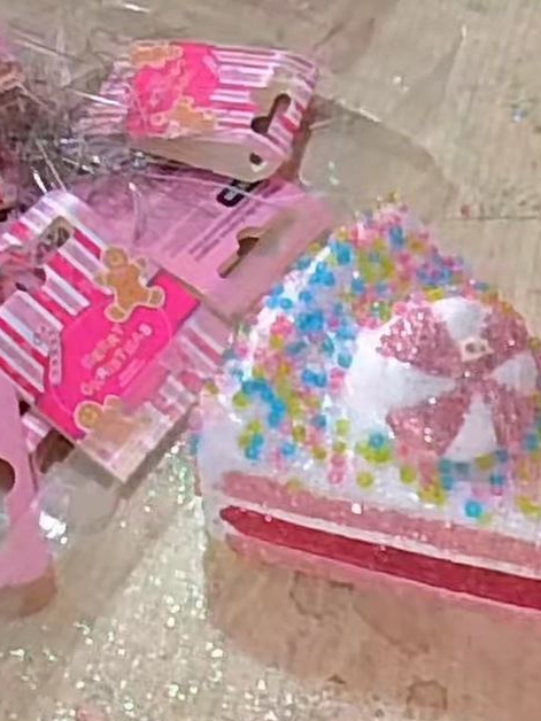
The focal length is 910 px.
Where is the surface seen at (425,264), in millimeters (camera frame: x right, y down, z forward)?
(29, -18, 175)

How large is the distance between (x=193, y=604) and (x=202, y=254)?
8.4 cm

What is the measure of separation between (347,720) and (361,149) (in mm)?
149

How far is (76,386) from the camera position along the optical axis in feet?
0.662

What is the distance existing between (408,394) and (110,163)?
0.123 m

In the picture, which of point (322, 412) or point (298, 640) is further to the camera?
point (298, 640)

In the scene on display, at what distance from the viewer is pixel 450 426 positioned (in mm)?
148

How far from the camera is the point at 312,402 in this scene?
0.518 ft

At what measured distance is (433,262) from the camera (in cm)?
17.5

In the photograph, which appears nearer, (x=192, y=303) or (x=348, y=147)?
(x=192, y=303)

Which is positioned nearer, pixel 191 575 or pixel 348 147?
pixel 191 575

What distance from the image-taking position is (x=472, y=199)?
0.248 m

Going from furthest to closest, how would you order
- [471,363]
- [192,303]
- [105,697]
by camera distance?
[192,303] → [105,697] → [471,363]

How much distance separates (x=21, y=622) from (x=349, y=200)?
134 millimetres

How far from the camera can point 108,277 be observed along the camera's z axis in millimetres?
210

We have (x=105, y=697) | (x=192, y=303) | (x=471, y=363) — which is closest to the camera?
(x=471, y=363)

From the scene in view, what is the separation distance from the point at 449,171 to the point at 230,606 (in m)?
0.132

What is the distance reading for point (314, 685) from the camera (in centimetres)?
18.2

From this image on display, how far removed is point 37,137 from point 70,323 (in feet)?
0.205

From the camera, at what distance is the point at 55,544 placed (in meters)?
0.193

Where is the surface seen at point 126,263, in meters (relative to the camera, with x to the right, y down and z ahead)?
(-0.034, -0.023, 0.213)

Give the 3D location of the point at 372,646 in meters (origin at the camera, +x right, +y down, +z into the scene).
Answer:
(0.020, 0.058, 0.187)

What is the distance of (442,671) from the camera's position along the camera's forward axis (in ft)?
0.606
